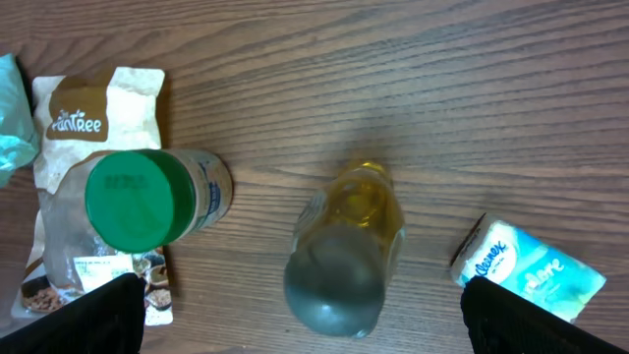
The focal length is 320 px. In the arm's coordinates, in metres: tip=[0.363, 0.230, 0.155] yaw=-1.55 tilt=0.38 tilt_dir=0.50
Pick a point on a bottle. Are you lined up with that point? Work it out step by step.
Bottle: at (350, 234)
Going straight down, the gripper lands at: (311, 292)
Gap right in the image: about 0.010 m
Gap up in the image: about 0.016 m
Image right, in the arm's axes = (cos(yaw), sin(yaw)) = (cos(-1.55), sin(-1.55)) = (0.021, -1.000)
Image up, in the arm's axes = (-sin(yaw), cos(yaw)) = (1.000, 0.021)
Move = gap right * image right + gap up * image up = 0.010 * (0.021, -1.000) + 0.016 * (1.000, 0.021) = (0.016, -0.010) m
Goal = tip + move = (0.363, 0.230) + (0.016, -0.010) = (0.379, 0.220) m
Length of the move = sqrt(0.016^2 + (-0.010)^2) = 0.019 m
Lined up (within 0.02 m)? 0.019 < 0.02, so yes
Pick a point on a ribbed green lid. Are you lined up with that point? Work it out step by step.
Ribbed green lid: at (141, 198)
Going straight down, the gripper lands at: (311, 292)
Gap right in the image: about -0.123 m
Gap up in the image: about 0.011 m
Image right, in the arm's axes = (cos(yaw), sin(yaw)) = (cos(-1.55), sin(-1.55)) = (0.021, -1.000)
Image up, in the arm's axes = (-sin(yaw), cos(yaw)) = (1.000, 0.021)
Move = gap right * image right + gap up * image up = -0.123 * (0.021, -1.000) + 0.011 * (1.000, 0.021) = (0.008, 0.123) m
Goal = tip + move = (0.363, 0.230) + (0.008, 0.123) = (0.371, 0.353) m
Length of the move = sqrt(0.008^2 + 0.123^2) = 0.123 m
Lined up (within 0.02 m)? 0.123 >= 0.02, so no
